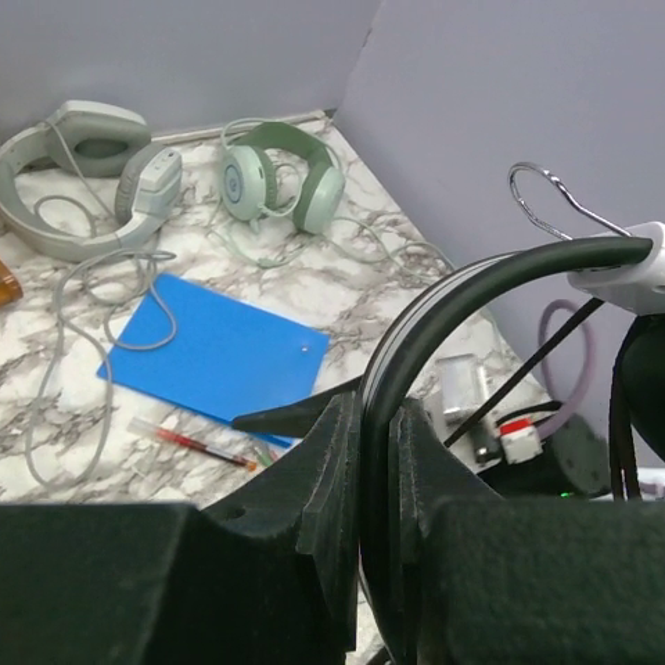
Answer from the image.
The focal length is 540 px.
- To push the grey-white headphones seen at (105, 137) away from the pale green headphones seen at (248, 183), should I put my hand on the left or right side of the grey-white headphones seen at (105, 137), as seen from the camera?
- right
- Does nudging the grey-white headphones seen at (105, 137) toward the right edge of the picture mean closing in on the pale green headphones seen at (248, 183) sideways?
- yes
